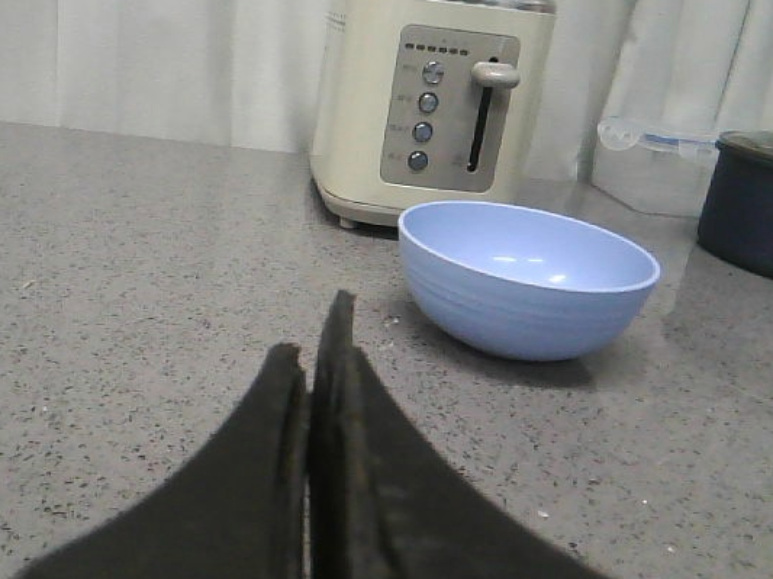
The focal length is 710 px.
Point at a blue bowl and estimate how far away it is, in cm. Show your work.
Position in the image: (532, 285)
Opposite edges: (401, 253), (637, 312)
Size in the image = sqrt((637 - 401)**2 + (312 - 253)**2) = 243 px
Real size ~ 11.4 cm
Distance = focal length * real size / size in the image = 710 * 11.4 / 243 = 33.3 cm
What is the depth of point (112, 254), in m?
0.440
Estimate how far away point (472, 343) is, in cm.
35.4
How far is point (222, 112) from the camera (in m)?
0.753
